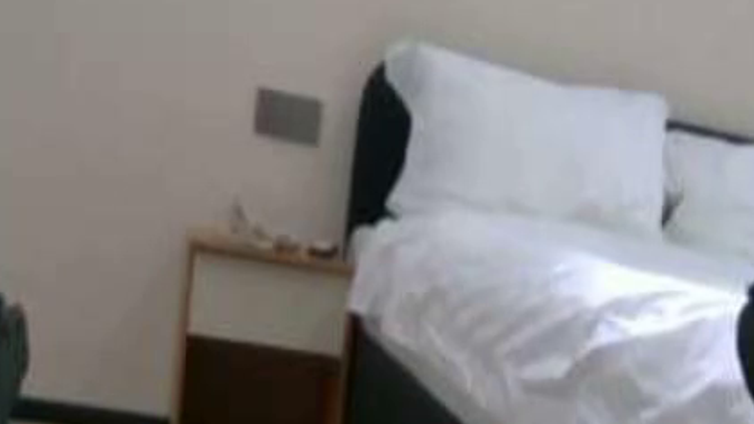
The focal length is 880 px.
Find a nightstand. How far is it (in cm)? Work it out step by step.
Position in the image: (264, 332)
Endpoints: (178, 357), (345, 374)
Apparent span = √((345 - 178)² + (374 - 357)²) = 168 px
Actual span ≈ 39.7 cm
Depth = focal length × actual span / apparent span = 880 × 39.7 / 168 = 208.0 cm
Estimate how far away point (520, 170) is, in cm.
210.0
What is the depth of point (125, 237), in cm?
223.7
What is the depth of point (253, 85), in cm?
224.9
